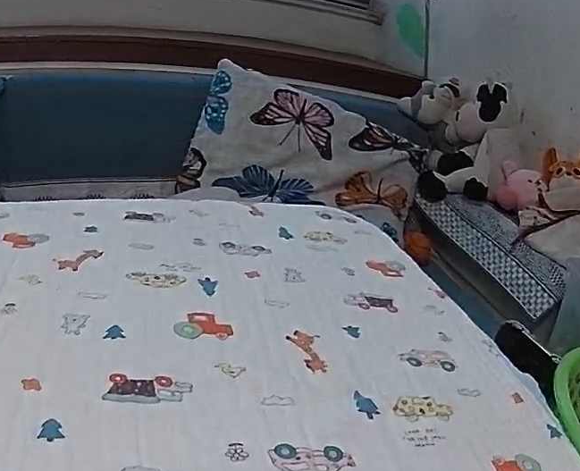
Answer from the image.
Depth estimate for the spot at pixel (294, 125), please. It's 1305 millimeters away.
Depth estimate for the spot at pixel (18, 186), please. It's 1206 millimeters away.
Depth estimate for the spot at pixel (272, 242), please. It's 582 millimeters away.
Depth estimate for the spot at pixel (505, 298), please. It's 1174 millimeters away.
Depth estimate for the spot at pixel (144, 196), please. It's 1314 millimeters away.
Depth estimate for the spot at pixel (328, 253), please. It's 588 millimeters away.
